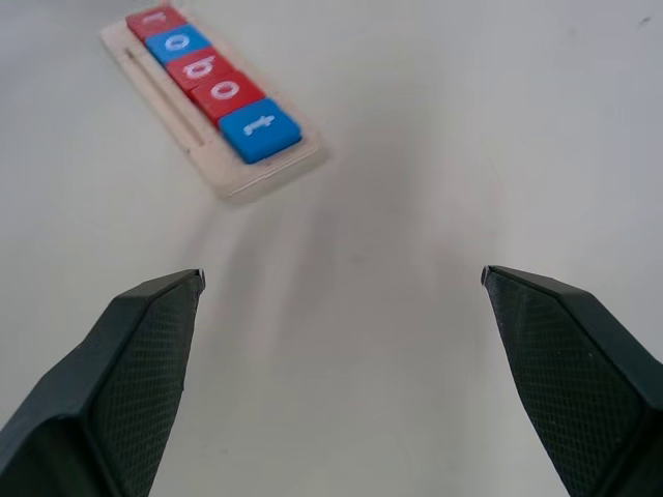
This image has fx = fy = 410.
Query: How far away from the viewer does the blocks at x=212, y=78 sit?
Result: 216 mm.
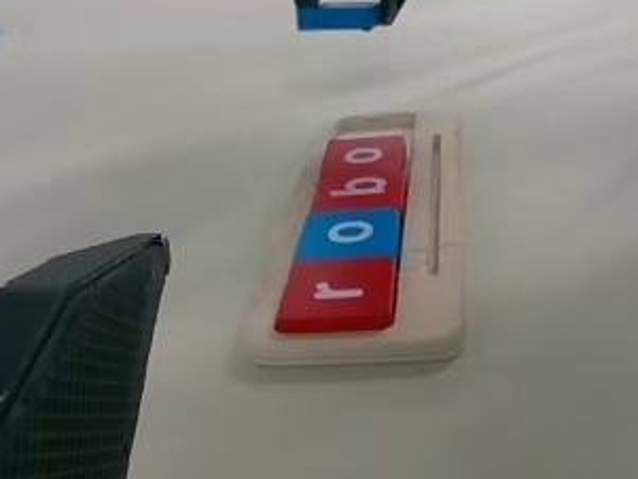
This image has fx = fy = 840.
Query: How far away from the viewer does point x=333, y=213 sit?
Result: 269 mm.
